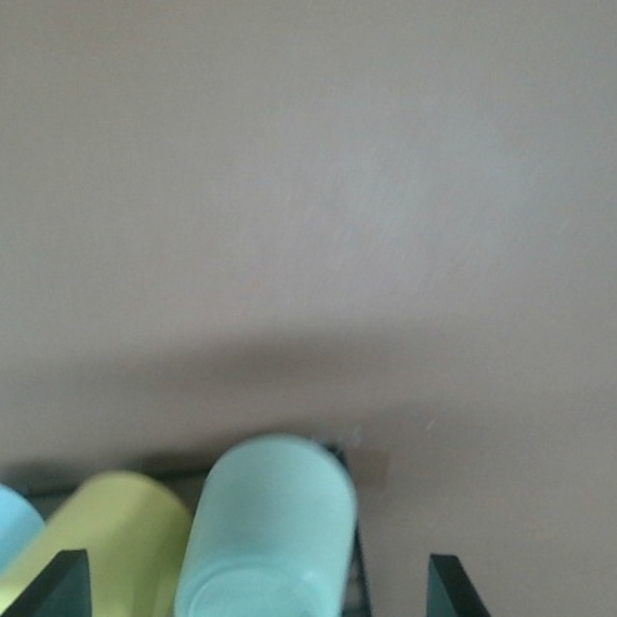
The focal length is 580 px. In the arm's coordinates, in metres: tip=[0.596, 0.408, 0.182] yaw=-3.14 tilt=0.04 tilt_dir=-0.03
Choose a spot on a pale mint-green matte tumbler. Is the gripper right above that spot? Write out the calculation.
Pale mint-green matte tumbler: pixel (266, 558)
Going straight down, the gripper lands at: (280, 491)
Gap right in the picture ≈ -0.003 m
Gap up in the picture ≈ -0.013 m
Picture right, in the arm's axes = (cos(yaw), sin(yaw)) = (cos(-3.14), sin(-3.14)) = (-1.000, -0.002)
Picture up, in the arm's axes = (-sin(yaw), cos(yaw)) = (0.002, -1.000)
Move = gap right × picture right + gap up × picture up = -0.003 × (-1.000, -0.002) + (-0.013) × (0.002, -1.000) = (0.003, 0.013) m
Target = tip + move = (0.596, 0.408) + (0.003, 0.013) = (0.599, 0.421) m
Distance to move = √(0.003² + 0.013²) = 0.013 m
Lined up (within 0.02 m)? 0.013 < 0.02, so yes
